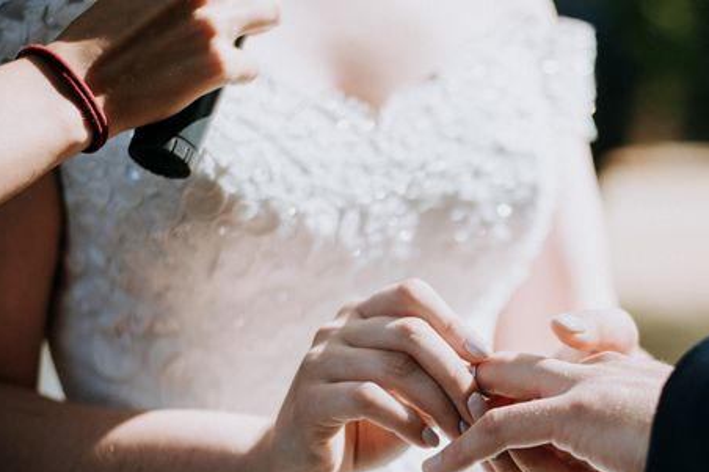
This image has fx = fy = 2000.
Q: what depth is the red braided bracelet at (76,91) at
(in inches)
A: ~43.7 in.
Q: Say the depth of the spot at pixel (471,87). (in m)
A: ~1.403 m.
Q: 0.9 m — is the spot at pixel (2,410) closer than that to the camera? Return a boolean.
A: False
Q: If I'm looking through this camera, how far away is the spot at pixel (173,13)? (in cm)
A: ~114.6 cm.
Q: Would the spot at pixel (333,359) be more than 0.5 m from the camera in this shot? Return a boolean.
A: True
